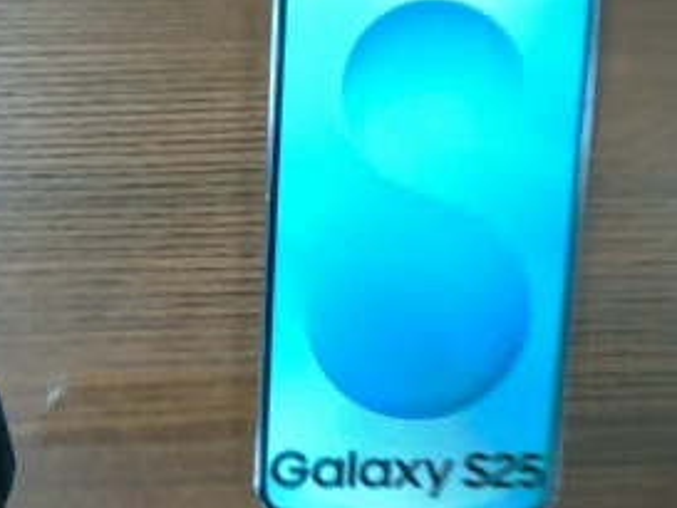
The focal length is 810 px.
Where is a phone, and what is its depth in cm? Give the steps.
Position in the image: (435, 23)
Edge pixels: (270, 191), (582, 207)
Size in the image = sqrt((582 - 270)^2 + (207 - 191)^2) = 312 px
Actual size: about 7.1 cm
Depth = focal length * actual size / size in the image = 810 * 7.1 / 312 = 18.4 cm
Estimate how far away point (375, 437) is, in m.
0.186
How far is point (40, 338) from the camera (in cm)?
18.1
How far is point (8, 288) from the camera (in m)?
0.179
